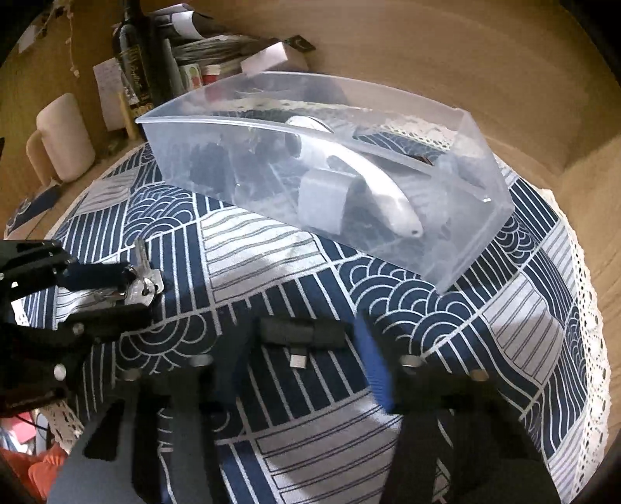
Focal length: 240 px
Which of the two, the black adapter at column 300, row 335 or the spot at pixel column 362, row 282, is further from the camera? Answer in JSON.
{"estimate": "spot at pixel column 362, row 282"}
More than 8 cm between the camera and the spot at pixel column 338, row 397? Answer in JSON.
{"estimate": true}
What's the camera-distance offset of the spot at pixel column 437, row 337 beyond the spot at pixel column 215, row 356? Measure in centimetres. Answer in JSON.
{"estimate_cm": 3.6}
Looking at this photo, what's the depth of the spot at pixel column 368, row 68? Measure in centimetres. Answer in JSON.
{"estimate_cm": 25.0}
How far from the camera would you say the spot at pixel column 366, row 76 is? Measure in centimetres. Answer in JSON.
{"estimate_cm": 26.2}
